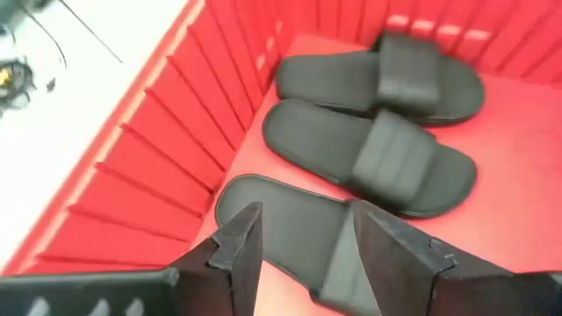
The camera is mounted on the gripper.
est. length of the black slide seen at column 399, row 77 (millimeters) = 252
farther from camera (the black slide seen at column 399, row 77 vs the bin) = black slide
straight-line distance the bin seen at column 129, row 213 to the black slide seen at column 399, row 77 (millimeters) = 310
